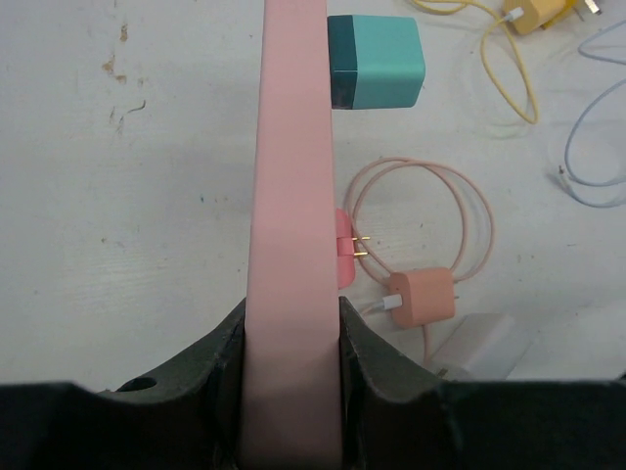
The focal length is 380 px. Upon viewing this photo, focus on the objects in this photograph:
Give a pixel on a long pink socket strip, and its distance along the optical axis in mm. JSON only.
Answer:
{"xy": [294, 176], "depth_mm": 125}

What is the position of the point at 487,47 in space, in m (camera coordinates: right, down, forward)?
(0.174, -0.197, 0.391)

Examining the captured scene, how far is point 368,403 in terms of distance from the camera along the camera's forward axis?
0.071 metres

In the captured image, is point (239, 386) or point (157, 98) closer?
point (239, 386)

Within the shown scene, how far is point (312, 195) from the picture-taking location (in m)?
0.123

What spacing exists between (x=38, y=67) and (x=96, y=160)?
0.087 meters

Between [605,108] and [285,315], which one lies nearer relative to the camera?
[285,315]

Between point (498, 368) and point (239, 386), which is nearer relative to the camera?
point (239, 386)

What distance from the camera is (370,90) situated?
17.7cm

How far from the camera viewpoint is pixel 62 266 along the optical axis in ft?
0.888

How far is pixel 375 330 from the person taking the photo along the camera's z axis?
1.025 feet

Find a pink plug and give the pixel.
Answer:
(344, 250)

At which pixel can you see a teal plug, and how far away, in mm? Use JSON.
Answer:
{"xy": [377, 61], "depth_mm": 170}

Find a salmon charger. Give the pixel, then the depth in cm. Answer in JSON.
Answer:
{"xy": [421, 297], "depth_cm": 28.5}

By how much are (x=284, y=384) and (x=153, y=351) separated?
210 millimetres

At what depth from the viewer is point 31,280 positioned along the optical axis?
0.265 metres

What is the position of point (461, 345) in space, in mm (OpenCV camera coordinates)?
(110, 83, 294)

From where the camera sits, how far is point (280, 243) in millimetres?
116

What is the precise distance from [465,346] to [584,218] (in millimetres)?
205

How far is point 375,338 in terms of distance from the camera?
10.1cm

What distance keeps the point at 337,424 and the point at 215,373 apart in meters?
0.037
